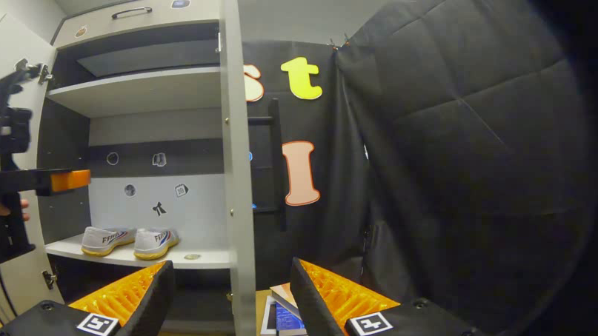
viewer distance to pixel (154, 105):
56.9 cm.
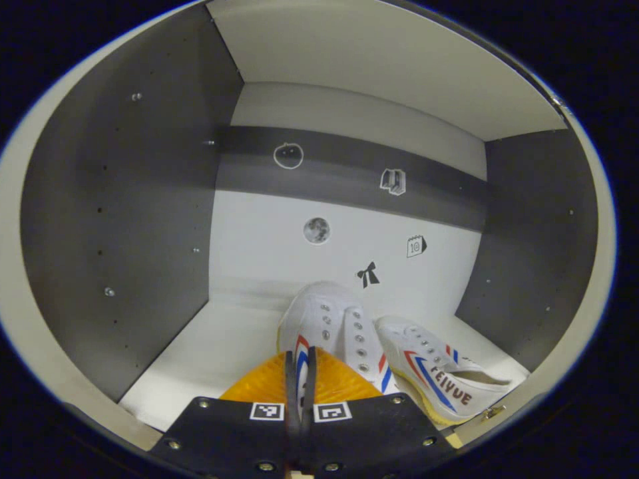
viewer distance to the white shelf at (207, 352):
19.7 cm.
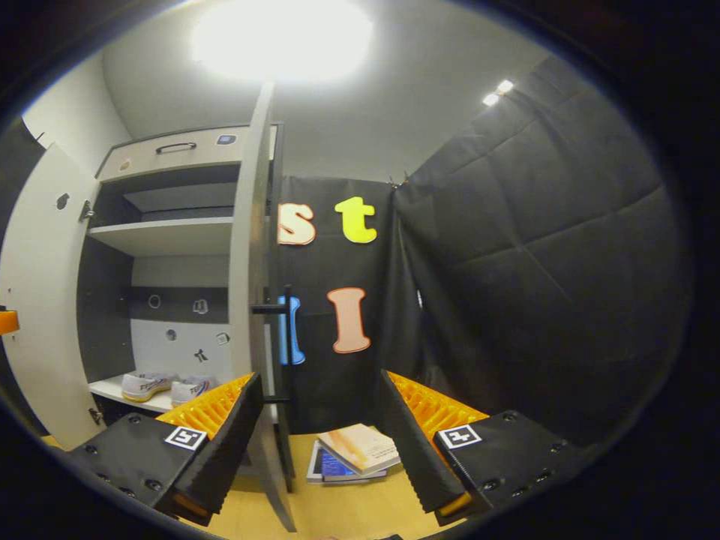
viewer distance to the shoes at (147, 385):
29.8 cm.
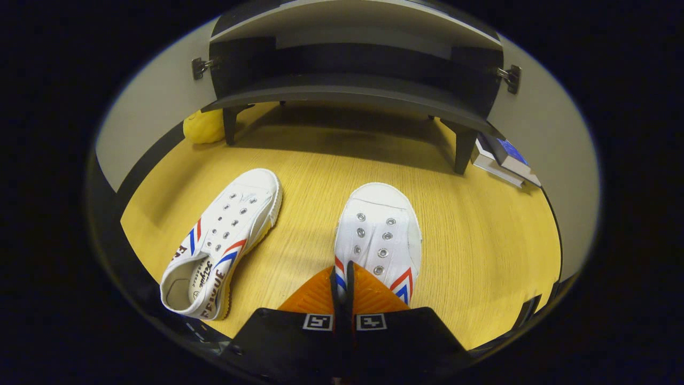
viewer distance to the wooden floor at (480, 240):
17.5 cm.
